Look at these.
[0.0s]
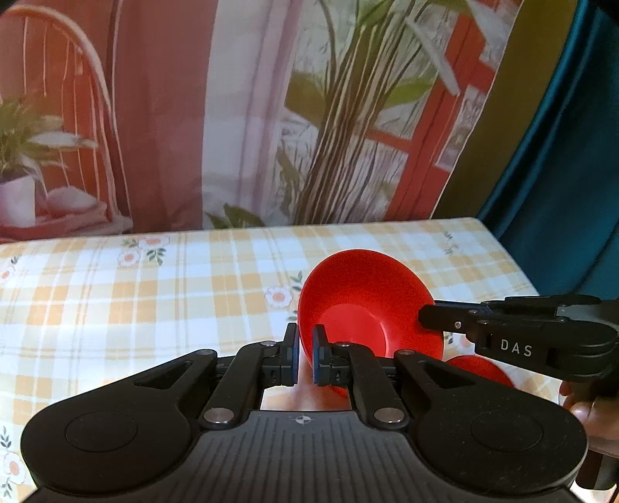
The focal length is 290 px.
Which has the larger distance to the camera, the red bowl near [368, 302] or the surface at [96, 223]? The surface at [96, 223].
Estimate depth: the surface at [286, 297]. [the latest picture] 11.2 inches.
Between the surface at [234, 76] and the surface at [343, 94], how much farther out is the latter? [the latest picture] 1.6 inches.
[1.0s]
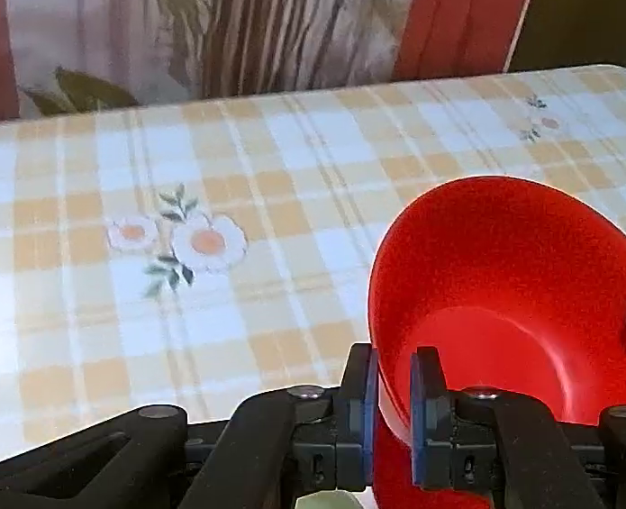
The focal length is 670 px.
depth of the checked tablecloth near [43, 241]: 12.8 inches.
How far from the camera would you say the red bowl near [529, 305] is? 8.7 inches.
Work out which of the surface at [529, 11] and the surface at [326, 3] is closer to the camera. The surface at [326, 3].
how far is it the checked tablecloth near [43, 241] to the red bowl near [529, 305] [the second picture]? 9.3 inches.
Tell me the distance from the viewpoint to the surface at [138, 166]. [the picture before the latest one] 12.5 inches.
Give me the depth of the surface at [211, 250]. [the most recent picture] 13.3 inches.
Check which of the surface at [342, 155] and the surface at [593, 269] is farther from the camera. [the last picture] The surface at [342, 155].
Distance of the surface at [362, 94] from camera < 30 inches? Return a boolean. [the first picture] True
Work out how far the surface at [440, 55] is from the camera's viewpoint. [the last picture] 19.8 inches.
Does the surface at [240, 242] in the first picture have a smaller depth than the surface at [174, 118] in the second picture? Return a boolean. True
